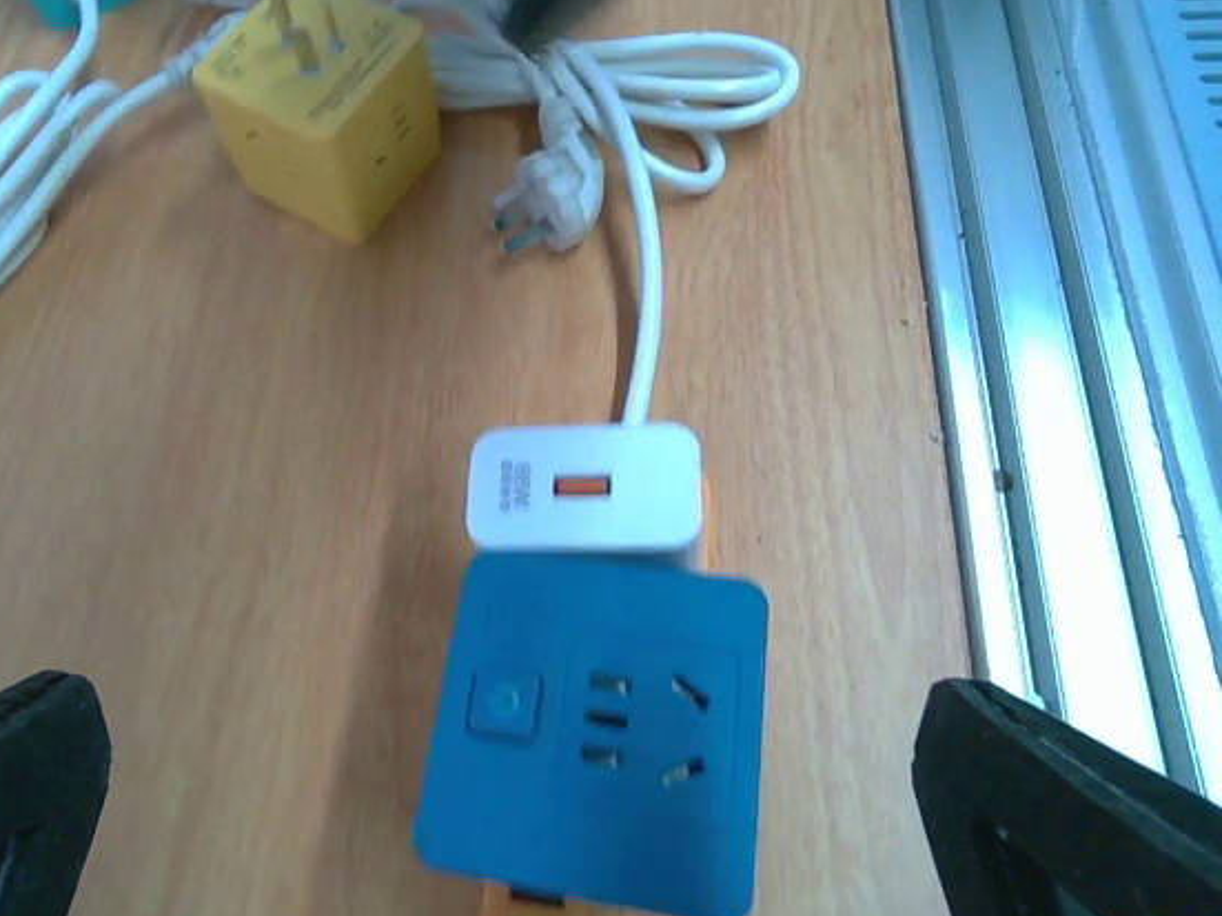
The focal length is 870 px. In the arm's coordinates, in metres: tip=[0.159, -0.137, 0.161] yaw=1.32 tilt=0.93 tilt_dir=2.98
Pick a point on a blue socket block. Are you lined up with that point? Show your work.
Blue socket block: pixel (597, 748)
Spot straight below the gripper: (554, 780)
Error right in the image ~ 0.008 m
Error up in the image ~ 0.005 m
Image right, in the arm's axes = (cos(yaw), sin(yaw)) = (cos(1.32), sin(1.32)) = (0.248, 0.969)
Image up, in the arm's axes = (-sin(yaw), cos(yaw)) = (-0.969, 0.248)
Move = error right * image right + error up * image up = 0.008 * (0.248, 0.969) + 0.005 * (-0.969, 0.248) = (-0.003, 0.009) m
Goal = tip + move = (0.159, -0.137) + (-0.003, 0.009) = (0.156, -0.128) m
Distance to move = sqrt((-0.003)**2 + 0.009**2) = 0.009 m
Lined up (within 0.02 m)? 0.009 < 0.02, so yes
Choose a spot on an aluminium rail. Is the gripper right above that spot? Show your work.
Aluminium rail: pixel (1045, 338)
Spot straight below the gripper: (554, 780)
Error right in the image ~ 0.154 m
Error up in the image ~ 0.142 m
Image right, in the arm's axes = (cos(yaw), sin(yaw)) = (cos(1.32), sin(1.32)) = (0.248, 0.969)
Image up, in the arm's axes = (-sin(yaw), cos(yaw)) = (-0.969, 0.248)
Move = error right * image right + error up * image up = 0.154 * (0.248, 0.969) + 0.142 * (-0.969, 0.248) = (-0.099, 0.184) m
Goal = tip + move = (0.159, -0.137) + (-0.099, 0.184) = (0.060, 0.047) m
Distance to move = sqrt((-0.099)**2 + 0.184**2) = 0.209 m
Lined up (within 0.02 m)? 0.209 >= 0.02, so no
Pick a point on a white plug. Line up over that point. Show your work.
White plug: pixel (584, 489)
Spot straight below the gripper: (554, 780)
Error right in the image ~ 0.007 m
Error up in the image ~ 0.058 m
Image right, in the arm's axes = (cos(yaw), sin(yaw)) = (cos(1.32), sin(1.32)) = (0.248, 0.969)
Image up, in the arm's axes = (-sin(yaw), cos(yaw)) = (-0.969, 0.248)
Move = error right * image right + error up * image up = 0.007 * (0.248, 0.969) + 0.058 * (-0.969, 0.248) = (-0.054, 0.021) m
Goal = tip + move = (0.159, -0.137) + (-0.054, 0.021) = (0.105, -0.116) m
Distance to move = sqrt((-0.054)**2 + 0.021**2) = 0.058 m
Lined up to begin with (within 0.02 m)? 0.058 >= 0.02, so no
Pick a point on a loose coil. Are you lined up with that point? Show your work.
Loose coil: pixel (668, 83)
Spot straight below the gripper: (554, 780)
Error right in the image ~ 0.039 m
Error up in the image ~ 0.240 m
Image right, in the arm's axes = (cos(yaw), sin(yaw)) = (cos(1.32), sin(1.32)) = (0.248, 0.969)
Image up, in the arm's axes = (-sin(yaw), cos(yaw)) = (-0.969, 0.248)
Move = error right * image right + error up * image up = 0.039 * (0.248, 0.969) + 0.240 * (-0.969, 0.248) = (-0.223, 0.097) m
Goal = tip + move = (0.159, -0.137) + (-0.223, 0.097) = (-0.064, -0.040) m
Distance to move = sqrt((-0.223)**2 + 0.097**2) = 0.243 m
Lined up (within 0.02 m)? 0.243 >= 0.02, so no
